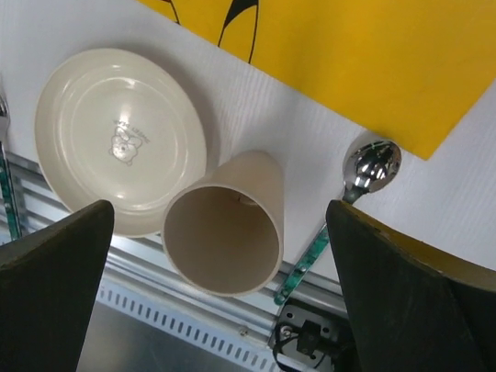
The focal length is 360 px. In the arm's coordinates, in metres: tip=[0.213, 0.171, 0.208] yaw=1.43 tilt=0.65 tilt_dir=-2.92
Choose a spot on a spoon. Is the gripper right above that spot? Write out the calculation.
Spoon: pixel (371, 165)
Spot straight below the gripper: (277, 120)
Gap right in the picture ≈ 0.085 m
Gap up in the picture ≈ -0.029 m
Picture right, in the arm's axes = (cos(yaw), sin(yaw)) = (cos(1.43), sin(1.43)) = (0.140, 0.990)
Picture up, in the arm's axes = (-sin(yaw), cos(yaw)) = (-0.990, 0.140)
Move = gap right × picture right + gap up × picture up = 0.085 × (0.140, 0.990) + (-0.029) × (-0.990, 0.140) = (0.041, 0.080) m
New position = tip + move = (0.213, 0.171) + (0.041, 0.080) = (0.254, 0.251) m
Length of the move = √(0.041² + 0.080²) = 0.090 m
Lined up (within 0.02 m)? 0.090 ≥ 0.02, so no
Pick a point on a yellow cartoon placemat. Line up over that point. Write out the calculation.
Yellow cartoon placemat: pixel (391, 27)
Spot straight below the gripper: (277, 120)
Gap right in the picture ≈ 0.090 m
Gap up in the picture ≈ 0.083 m
Picture right, in the arm's axes = (cos(yaw), sin(yaw)) = (cos(1.43), sin(1.43)) = (0.140, 0.990)
Picture up, in the arm's axes = (-sin(yaw), cos(yaw)) = (-0.990, 0.140)
Move = gap right × picture right + gap up × picture up = 0.090 × (0.140, 0.990) + 0.083 × (-0.990, 0.140) = (-0.070, 0.101) m
New position = tip + move = (0.213, 0.171) + (-0.070, 0.101) = (0.143, 0.272) m
Length of the move = √((-0.070)² + 0.101²) = 0.123 m
Lined up to begin with (within 0.02 m)? 0.123 ≥ 0.02, so no
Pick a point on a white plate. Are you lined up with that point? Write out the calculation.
White plate: pixel (118, 130)
Spot straight below the gripper: (277, 120)
Gap right in the picture ≈ -0.170 m
Gap up in the picture ≈ -0.021 m
Picture right, in the arm's axes = (cos(yaw), sin(yaw)) = (cos(1.43), sin(1.43)) = (0.140, 0.990)
Picture up, in the arm's axes = (-sin(yaw), cos(yaw)) = (-0.990, 0.140)
Move = gap right × picture right + gap up × picture up = -0.170 × (0.140, 0.990) + (-0.021) × (-0.990, 0.140) = (-0.003, -0.171) m
New position = tip + move = (0.213, 0.171) + (-0.003, -0.171) = (0.210, 0.000) m
Length of the move = √((-0.003)² + (-0.171)²) = 0.171 m
Lined up (within 0.02 m)? 0.171 ≥ 0.02, so no
